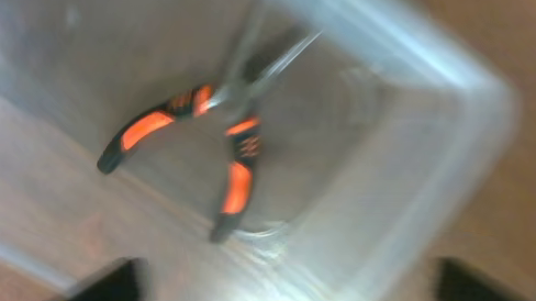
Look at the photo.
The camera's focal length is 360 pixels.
Estimate how much forward motion is left before the fingertips draw even with the container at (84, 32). Use centimeters.
16.9 centimeters
Robot self-check: advance 8 centimeters in gripper direction; still short of the pliers? Write 1 for yes and 0 for no.
1
